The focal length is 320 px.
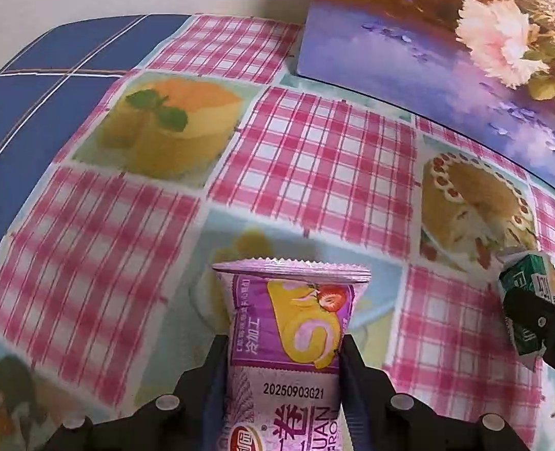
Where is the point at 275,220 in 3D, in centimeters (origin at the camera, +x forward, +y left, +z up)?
(17.9, 0.1, 0.3)

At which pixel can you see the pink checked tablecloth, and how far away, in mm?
(323, 157), 206 mm

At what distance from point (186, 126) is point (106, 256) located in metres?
0.11

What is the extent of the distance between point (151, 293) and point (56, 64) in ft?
1.10

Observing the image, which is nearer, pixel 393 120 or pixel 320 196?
pixel 320 196

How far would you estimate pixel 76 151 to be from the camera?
0.20 m

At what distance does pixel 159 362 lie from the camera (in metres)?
0.14

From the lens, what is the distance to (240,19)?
1.019 feet

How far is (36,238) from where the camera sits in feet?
0.53

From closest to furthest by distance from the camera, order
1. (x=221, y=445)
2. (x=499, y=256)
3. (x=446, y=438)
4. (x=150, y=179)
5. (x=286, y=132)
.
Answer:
(x=446, y=438), (x=221, y=445), (x=499, y=256), (x=150, y=179), (x=286, y=132)

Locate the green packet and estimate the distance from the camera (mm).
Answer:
[526, 290], 135 mm

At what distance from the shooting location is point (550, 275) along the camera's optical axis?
0.14 m

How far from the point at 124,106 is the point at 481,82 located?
29.2 centimetres

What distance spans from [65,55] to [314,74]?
0.31 metres

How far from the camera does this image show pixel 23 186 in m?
0.18

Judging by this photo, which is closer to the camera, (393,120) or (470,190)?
(470,190)

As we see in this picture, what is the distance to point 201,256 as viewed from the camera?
165 millimetres

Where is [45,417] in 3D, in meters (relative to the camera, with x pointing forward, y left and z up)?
(0.110, 0.127, -0.098)

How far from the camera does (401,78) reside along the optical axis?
22.6cm

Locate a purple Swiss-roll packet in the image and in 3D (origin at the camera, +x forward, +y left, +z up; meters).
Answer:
[292, 429], at (0.081, -0.005, -0.061)
